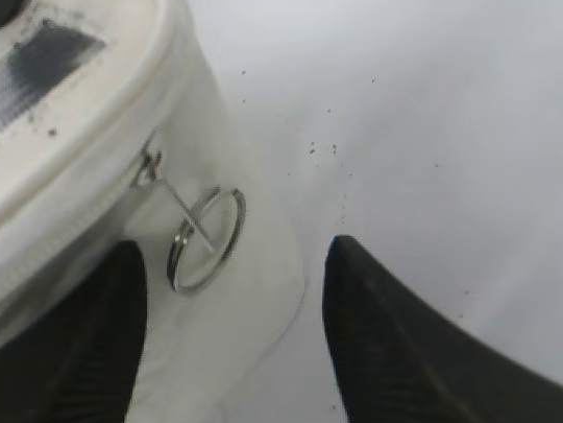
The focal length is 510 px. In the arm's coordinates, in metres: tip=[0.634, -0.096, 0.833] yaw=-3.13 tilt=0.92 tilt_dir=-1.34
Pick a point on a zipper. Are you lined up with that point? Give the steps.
Zipper: at (150, 168)
Going straight down, the gripper lands at: (297, 340)
Error right in the image ≈ -0.009 m
Error up in the image ≈ 0.015 m
Image right, in the arm's axes = (cos(yaw), sin(yaw)) = (cos(-3.13), sin(-3.13)) = (-1.000, -0.012)
Image up, in the arm's axes = (-sin(yaw), cos(yaw)) = (0.012, -1.000)
Move = error right · image right + error up · image up = -0.009 · (-1.000, -0.012) + 0.015 · (0.012, -1.000) = (0.009, -0.015) m
Goal = tip + move = (0.634, -0.096) + (0.009, -0.015) = (0.643, -0.111) m
Length of the move = √(0.009² + (-0.015)²) = 0.017 m
Lined up (within 0.02 m)? 0.017 < 0.02, so yes
